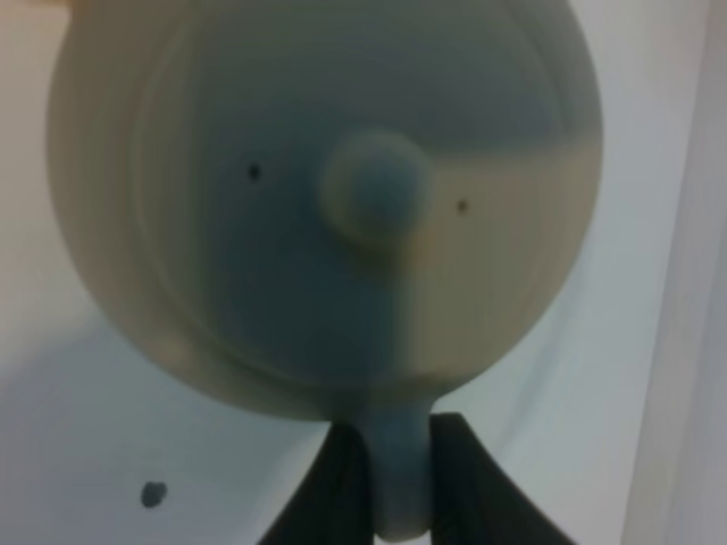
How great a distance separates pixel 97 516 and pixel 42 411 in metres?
0.04

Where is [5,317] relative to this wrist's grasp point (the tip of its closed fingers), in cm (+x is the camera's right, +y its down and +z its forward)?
(-8.4, -2.0, 3.7)

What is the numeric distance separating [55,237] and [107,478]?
2.65 inches

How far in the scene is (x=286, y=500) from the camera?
0.22 m

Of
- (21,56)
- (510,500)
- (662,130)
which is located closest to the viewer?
(510,500)

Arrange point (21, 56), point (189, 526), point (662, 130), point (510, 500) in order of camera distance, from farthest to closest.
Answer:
point (662, 130), point (189, 526), point (21, 56), point (510, 500)

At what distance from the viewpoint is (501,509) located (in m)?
0.09

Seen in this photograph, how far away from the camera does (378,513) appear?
104 mm

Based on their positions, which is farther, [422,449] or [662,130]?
[662,130]

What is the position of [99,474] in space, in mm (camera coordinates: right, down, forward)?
(-70, 52, 183)

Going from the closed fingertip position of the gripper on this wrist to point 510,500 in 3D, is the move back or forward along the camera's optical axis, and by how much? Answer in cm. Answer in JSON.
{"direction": "back", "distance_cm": 3.2}

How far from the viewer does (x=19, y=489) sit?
6.74 inches

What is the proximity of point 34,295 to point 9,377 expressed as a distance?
20 millimetres

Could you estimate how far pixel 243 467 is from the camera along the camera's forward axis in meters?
0.21

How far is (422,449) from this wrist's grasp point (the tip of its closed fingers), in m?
0.01

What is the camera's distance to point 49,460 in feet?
0.57

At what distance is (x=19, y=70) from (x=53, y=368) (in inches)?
2.72

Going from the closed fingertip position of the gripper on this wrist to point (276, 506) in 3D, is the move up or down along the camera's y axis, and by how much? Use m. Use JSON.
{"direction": "down", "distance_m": 0.044}

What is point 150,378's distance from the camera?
0.18 meters

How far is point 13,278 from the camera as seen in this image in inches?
6.14

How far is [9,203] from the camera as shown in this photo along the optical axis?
0.15m

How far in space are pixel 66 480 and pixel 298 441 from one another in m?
0.07

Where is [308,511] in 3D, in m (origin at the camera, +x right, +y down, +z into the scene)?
(-0.007, 0.030, 0.087)

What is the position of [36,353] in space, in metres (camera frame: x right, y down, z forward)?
(-0.078, 0.019, 0.165)

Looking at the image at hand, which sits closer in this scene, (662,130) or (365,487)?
(365,487)

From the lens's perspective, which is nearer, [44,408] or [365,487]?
[365,487]

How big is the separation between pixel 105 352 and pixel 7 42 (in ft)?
0.25
